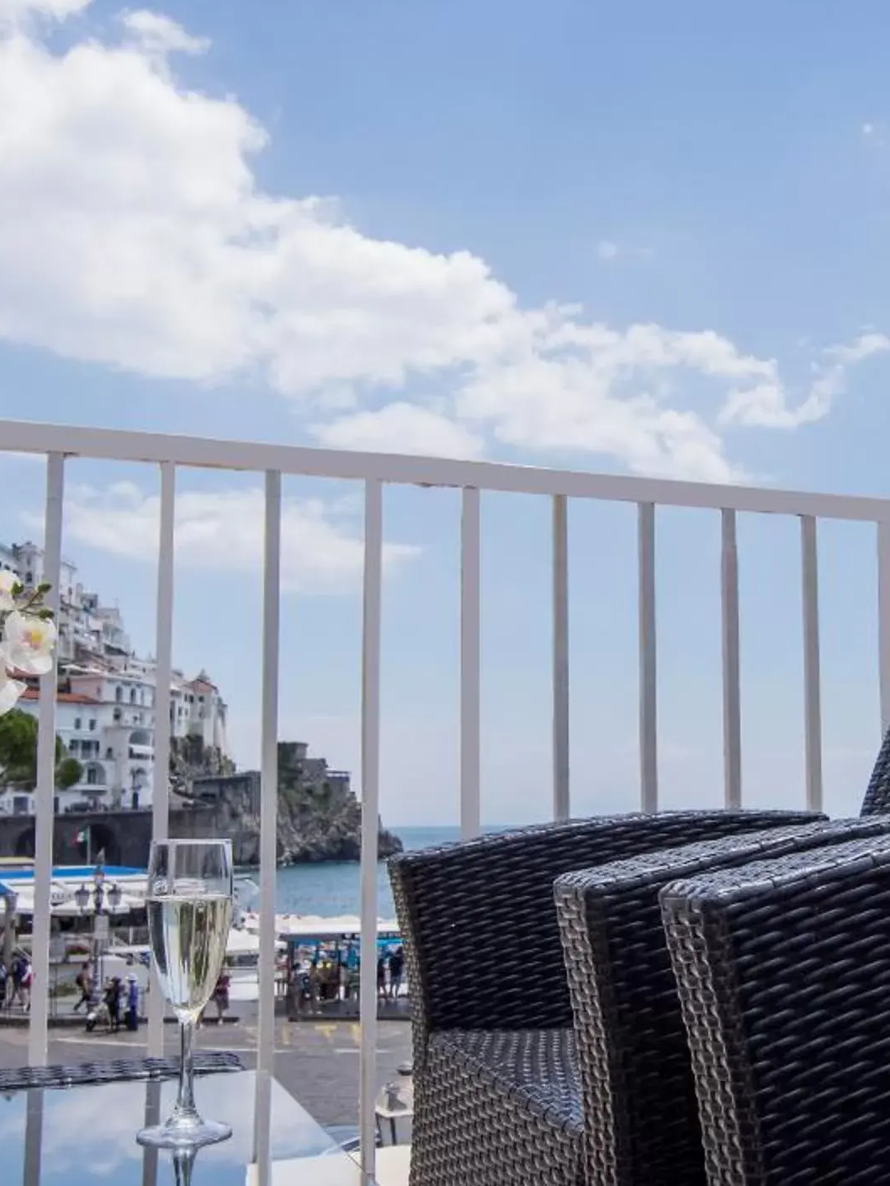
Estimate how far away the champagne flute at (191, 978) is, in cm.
124.7
